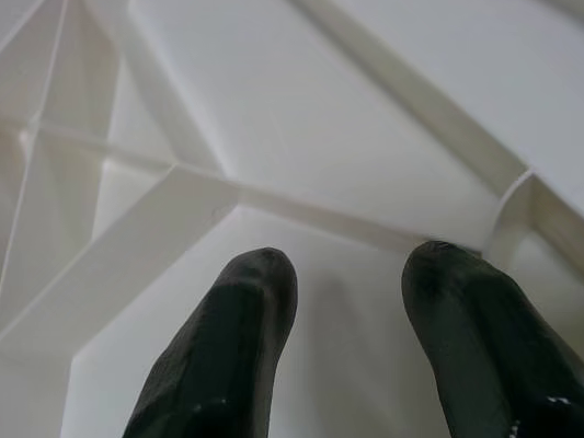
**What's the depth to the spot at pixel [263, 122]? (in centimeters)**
16.0

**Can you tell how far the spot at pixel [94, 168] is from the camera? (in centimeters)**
19.0

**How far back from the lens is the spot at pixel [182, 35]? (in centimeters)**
19.9

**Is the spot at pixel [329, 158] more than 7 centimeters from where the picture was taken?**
Yes.

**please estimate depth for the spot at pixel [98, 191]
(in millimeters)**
183

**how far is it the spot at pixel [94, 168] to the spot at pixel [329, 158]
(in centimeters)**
10.6

